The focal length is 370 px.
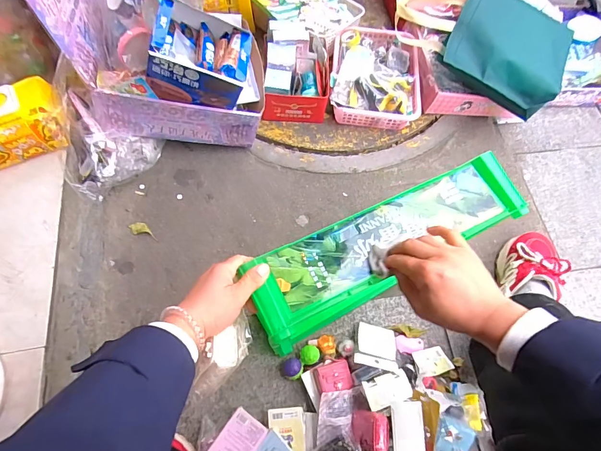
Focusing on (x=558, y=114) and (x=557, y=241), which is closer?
(x=557, y=241)

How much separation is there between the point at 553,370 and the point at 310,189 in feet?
1.914

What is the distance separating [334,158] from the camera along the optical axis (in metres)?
0.845

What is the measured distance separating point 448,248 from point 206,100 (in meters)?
0.524

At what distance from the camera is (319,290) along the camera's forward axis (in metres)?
0.446

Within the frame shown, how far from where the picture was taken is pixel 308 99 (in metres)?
0.823

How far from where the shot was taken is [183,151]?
836mm

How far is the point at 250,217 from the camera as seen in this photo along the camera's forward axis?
30.76 inches

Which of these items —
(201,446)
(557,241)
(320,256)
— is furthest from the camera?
(557,241)

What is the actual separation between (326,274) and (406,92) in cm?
57.3

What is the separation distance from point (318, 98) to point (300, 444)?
2.224ft

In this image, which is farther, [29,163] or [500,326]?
[29,163]

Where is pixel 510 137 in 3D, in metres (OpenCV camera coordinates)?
(0.515, -0.215, 0.899)

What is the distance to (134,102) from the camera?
68.1 cm

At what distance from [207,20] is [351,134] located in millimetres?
384

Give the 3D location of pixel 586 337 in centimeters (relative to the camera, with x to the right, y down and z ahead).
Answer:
(23.7, 9.3, 30.5)

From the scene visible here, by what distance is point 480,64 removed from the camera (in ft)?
2.578

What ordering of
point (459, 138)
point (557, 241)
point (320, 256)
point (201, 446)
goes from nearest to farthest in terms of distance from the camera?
1. point (320, 256)
2. point (201, 446)
3. point (557, 241)
4. point (459, 138)

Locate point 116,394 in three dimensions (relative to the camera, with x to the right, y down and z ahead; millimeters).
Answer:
(-133, 123, 267)

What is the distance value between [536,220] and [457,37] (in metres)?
0.434

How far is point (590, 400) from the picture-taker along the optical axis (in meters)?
0.265

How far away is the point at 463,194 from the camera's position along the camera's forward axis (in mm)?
507

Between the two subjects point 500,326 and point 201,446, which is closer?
point 500,326
